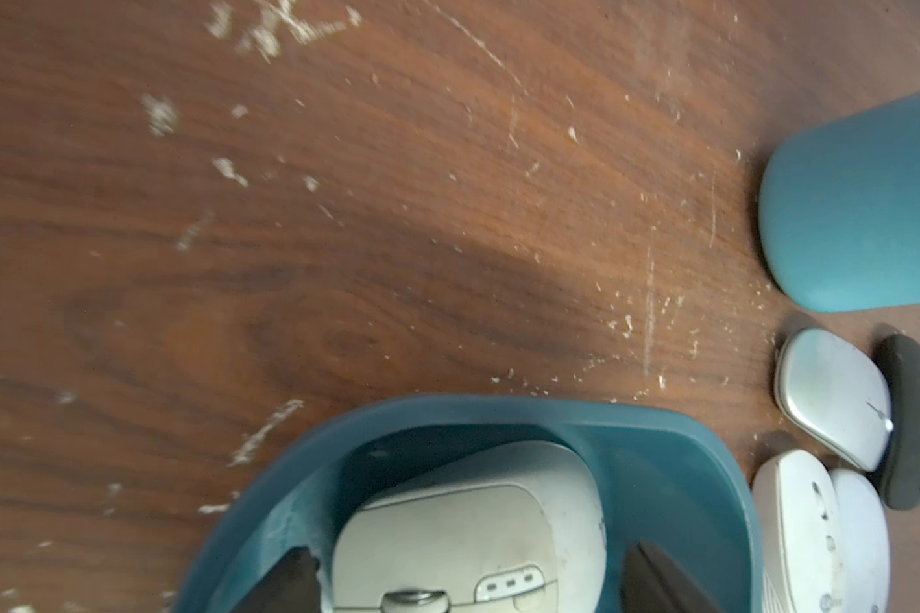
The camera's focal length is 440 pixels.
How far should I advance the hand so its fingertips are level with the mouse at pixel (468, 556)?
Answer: 1.7cm
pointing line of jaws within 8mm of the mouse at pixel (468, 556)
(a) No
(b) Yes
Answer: a
